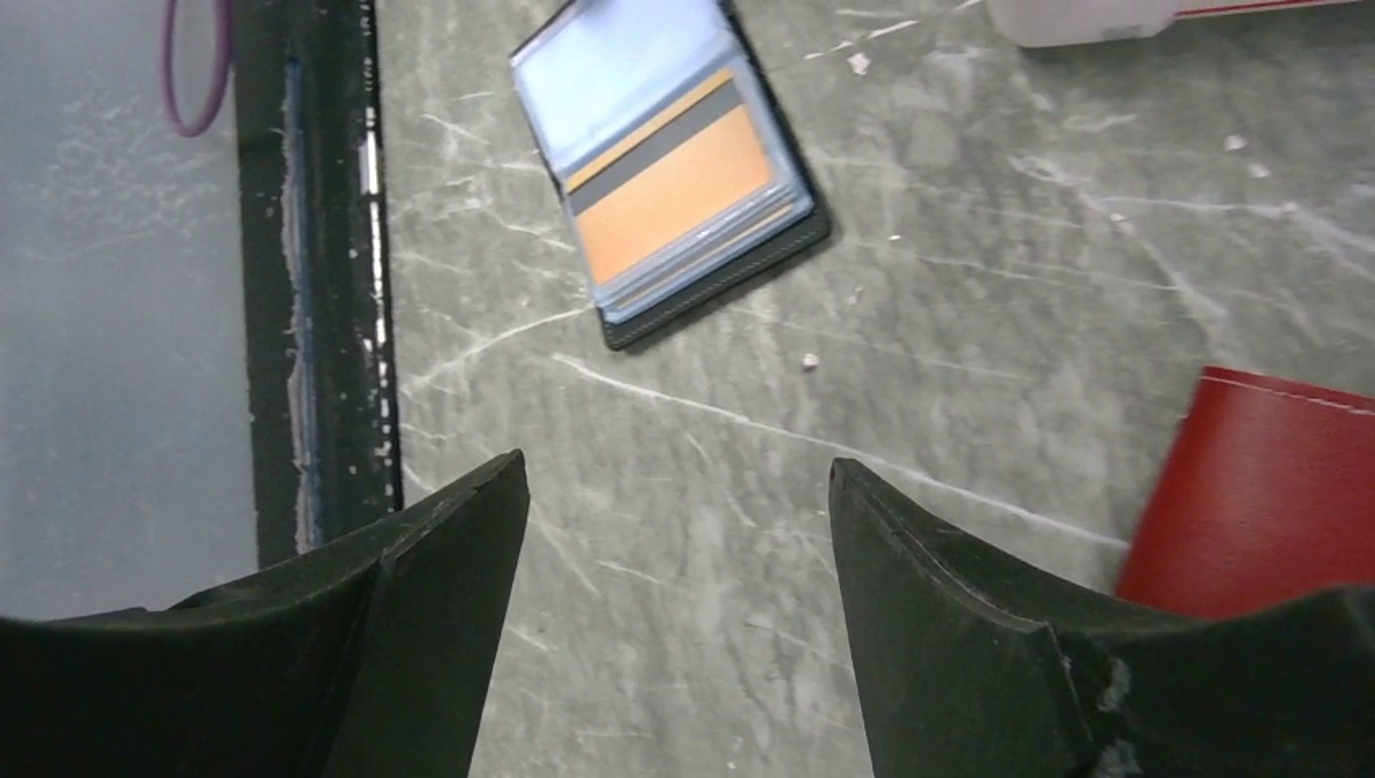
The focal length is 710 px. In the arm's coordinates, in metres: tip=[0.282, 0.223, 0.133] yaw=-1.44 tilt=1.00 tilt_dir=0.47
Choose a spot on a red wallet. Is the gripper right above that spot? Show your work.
Red wallet: at (1257, 522)
Spot straight below the gripper: (840, 452)
Error right in the picture ~ 0.118 m
Error up in the picture ~ -0.015 m
Picture right, in the arm's axes = (cos(yaw), sin(yaw)) = (cos(-1.44), sin(-1.44)) = (0.130, -0.991)
Picture up, in the arm's axes = (-sin(yaw), cos(yaw)) = (0.991, 0.130)
Move = error right * picture right + error up * picture up = 0.118 * (0.130, -0.991) + (-0.015) * (0.991, 0.130) = (0.000, -0.119) m
Target = tip + move = (0.282, 0.223) + (0.000, -0.119) = (0.282, 0.104) m
Length of the move = sqrt(0.000**2 + (-0.119)**2) = 0.119 m
Lined up (within 0.02 m)? 0.119 >= 0.02, so no
